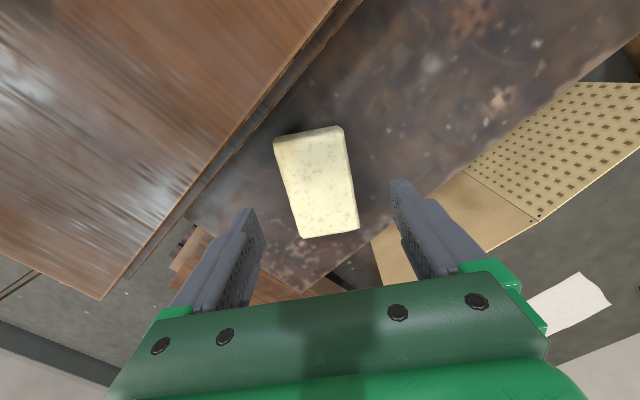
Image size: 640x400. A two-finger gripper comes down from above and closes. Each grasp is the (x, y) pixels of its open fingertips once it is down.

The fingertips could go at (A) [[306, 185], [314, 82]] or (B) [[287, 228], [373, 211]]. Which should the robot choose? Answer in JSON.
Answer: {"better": "B", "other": "finger_hits_object"}

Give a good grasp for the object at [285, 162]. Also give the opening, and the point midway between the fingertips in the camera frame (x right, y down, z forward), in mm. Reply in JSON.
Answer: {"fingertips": [[278, 188], [362, 171]], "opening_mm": 76, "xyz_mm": [0, -17, 212]}

